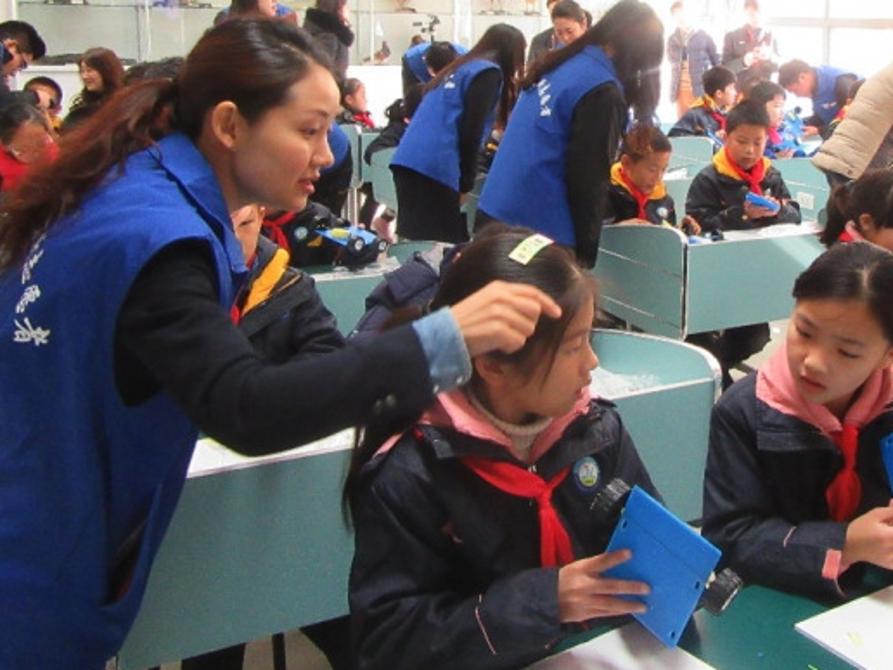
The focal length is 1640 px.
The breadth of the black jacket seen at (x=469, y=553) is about 1.4 ft.
